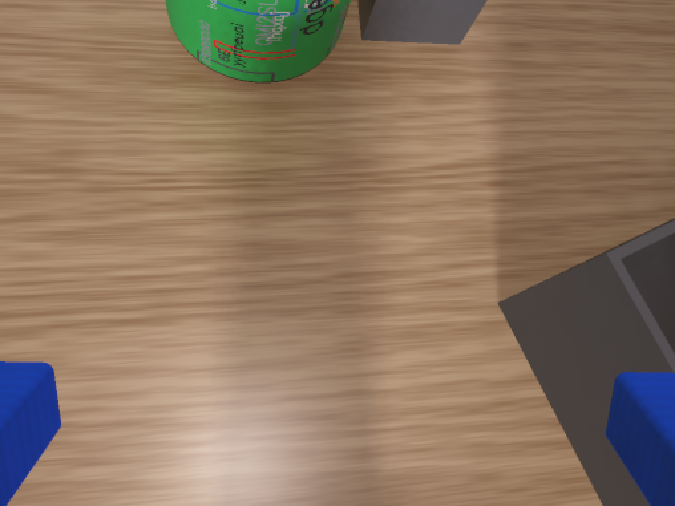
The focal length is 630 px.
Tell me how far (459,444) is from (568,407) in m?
0.042

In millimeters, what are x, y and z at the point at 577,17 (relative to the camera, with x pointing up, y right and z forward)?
(111, 114, 295)

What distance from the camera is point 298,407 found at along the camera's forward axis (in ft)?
0.743

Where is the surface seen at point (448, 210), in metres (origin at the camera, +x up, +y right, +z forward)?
(0.017, 0.045, 0.257)

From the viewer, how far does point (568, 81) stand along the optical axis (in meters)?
0.284

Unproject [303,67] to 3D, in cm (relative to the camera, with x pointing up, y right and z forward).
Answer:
(7.5, -1.4, 25.1)

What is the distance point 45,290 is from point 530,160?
19.8cm

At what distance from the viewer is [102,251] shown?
0.229 metres

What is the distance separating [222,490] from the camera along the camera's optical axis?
0.215m

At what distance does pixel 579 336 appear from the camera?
0.207 meters

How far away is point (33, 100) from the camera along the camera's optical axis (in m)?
0.239

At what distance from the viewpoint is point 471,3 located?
0.822 ft

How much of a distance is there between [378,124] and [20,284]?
0.149m

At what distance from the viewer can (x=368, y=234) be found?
0.248 meters

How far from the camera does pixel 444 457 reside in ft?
0.758
